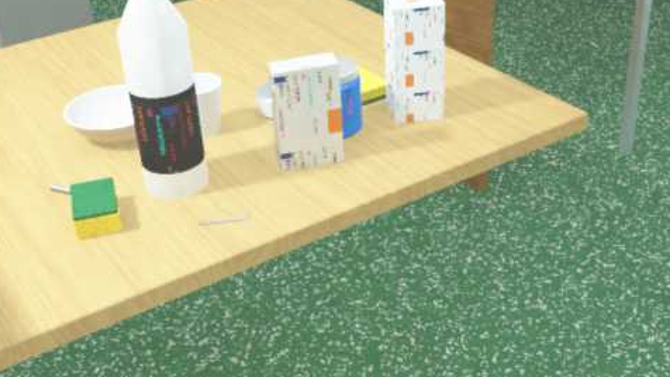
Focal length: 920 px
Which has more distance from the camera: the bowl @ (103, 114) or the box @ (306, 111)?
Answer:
bowl
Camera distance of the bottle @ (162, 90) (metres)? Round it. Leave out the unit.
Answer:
1.2
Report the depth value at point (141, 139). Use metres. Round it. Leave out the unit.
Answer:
1.2
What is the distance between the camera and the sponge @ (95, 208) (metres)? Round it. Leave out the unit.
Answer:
1.2
